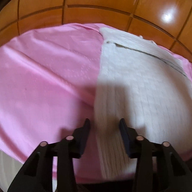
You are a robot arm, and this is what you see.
- Please verify whether the lens is less than 70 millimeters from the pink sheet at (42, 83).
- No
- So how far is the white knitted sweater at (146, 94) from the pink sheet at (42, 83)? A rough figure will do.
- About 206 millimeters
- Tell me if the white knitted sweater at (146, 94) is nearer to the camera than 80 millimeters.
- No
- Let me check the distance from pixel (110, 43) to pixel (103, 80). A rough figure will do.
- About 171 millimeters
- How far off is pixel (103, 80) from whoever took this picture? A rough figure will do.
- About 166 millimeters
